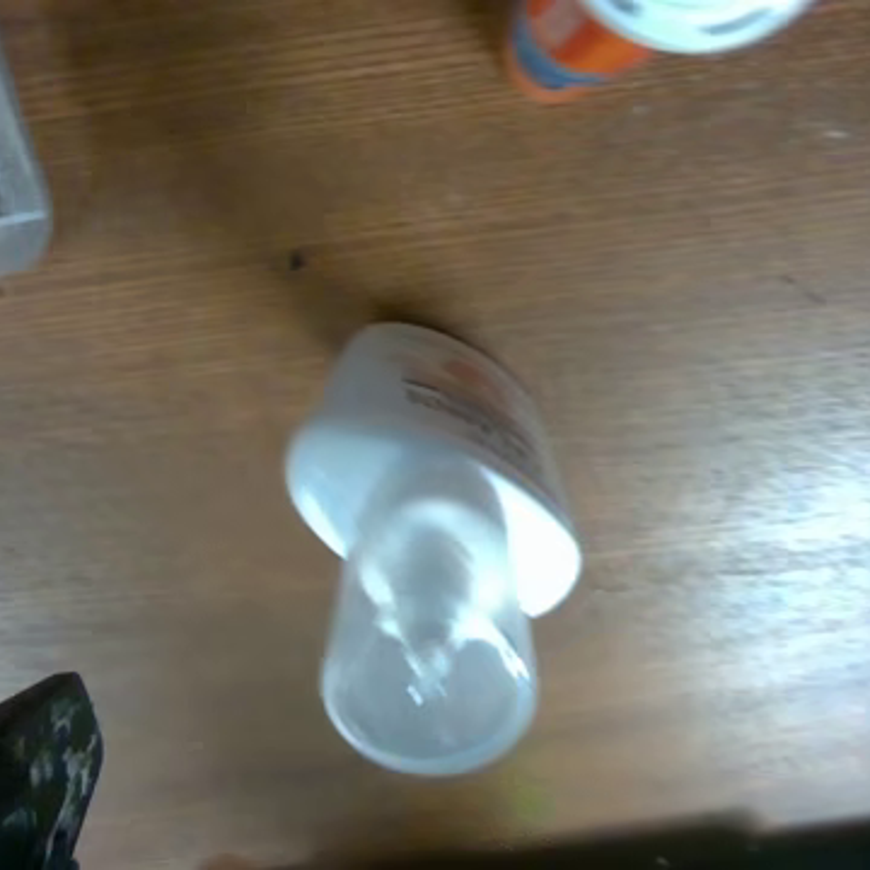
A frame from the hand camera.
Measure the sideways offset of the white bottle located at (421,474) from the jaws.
Left 0.009 metres
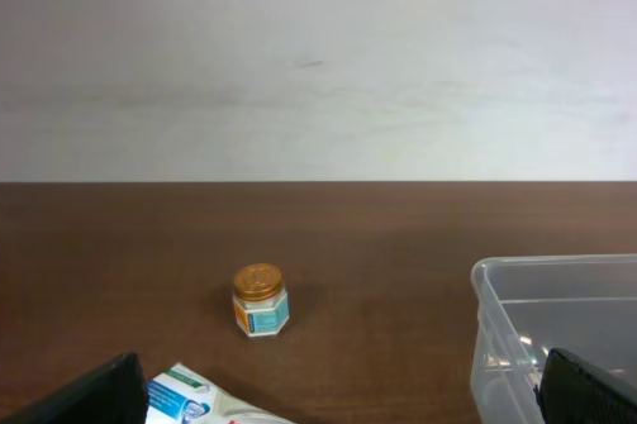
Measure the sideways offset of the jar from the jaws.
Left 0.068 metres
